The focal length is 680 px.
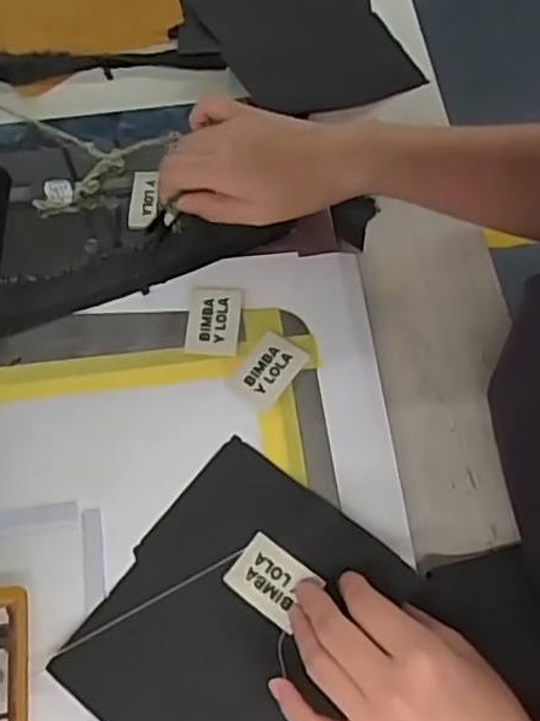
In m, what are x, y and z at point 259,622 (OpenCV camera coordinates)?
(-0.006, 0.145, 0.371)

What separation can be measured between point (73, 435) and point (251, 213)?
182 mm

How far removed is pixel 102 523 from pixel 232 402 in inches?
4.22

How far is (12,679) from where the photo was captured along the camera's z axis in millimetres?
345

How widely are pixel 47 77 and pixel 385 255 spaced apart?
321mm

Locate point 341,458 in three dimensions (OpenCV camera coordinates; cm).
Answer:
(4.5, 6.1, 42.2)

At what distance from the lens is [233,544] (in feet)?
1.277

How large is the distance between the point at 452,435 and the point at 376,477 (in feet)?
0.203

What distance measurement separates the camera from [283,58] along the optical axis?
578mm

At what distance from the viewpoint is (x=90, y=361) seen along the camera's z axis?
439mm

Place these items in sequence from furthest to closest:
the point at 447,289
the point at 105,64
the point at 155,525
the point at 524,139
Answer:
1. the point at 105,64
2. the point at 447,289
3. the point at 524,139
4. the point at 155,525

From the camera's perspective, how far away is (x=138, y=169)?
51.3 cm

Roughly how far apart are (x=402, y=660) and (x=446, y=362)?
219 millimetres

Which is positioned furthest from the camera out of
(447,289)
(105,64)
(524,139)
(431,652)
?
(105,64)

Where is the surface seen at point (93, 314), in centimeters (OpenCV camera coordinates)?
(-11.9, -3.1, 45.5)

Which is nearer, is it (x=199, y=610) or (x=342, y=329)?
(x=199, y=610)

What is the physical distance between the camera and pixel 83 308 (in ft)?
1.500

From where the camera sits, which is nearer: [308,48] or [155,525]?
[155,525]

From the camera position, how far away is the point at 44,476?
408mm

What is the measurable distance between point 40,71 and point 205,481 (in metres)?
0.378

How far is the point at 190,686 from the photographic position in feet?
1.181

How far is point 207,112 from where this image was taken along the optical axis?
0.452 metres

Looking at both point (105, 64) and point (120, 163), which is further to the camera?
point (105, 64)
